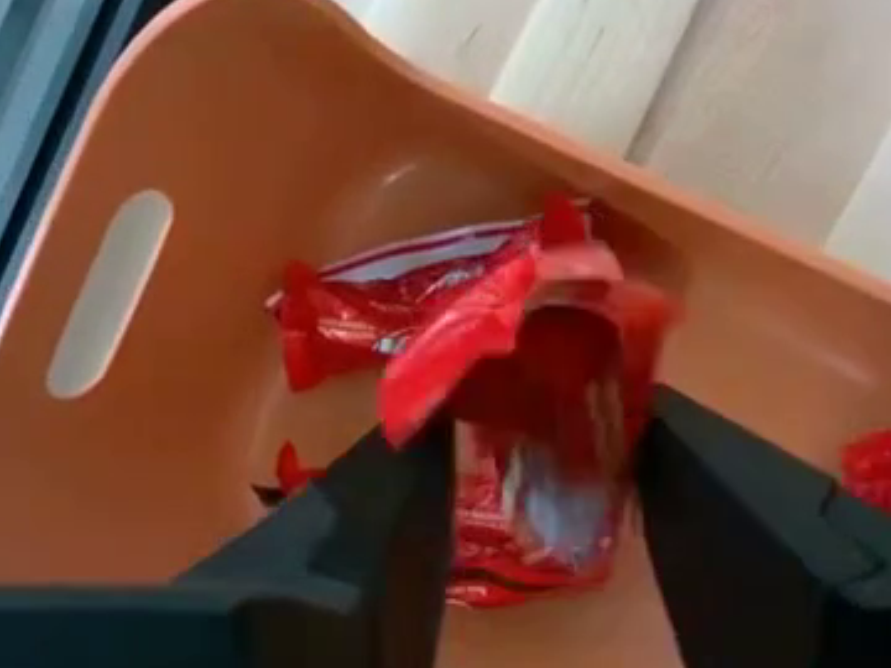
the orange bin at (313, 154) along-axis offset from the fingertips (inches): 3
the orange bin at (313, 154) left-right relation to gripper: left
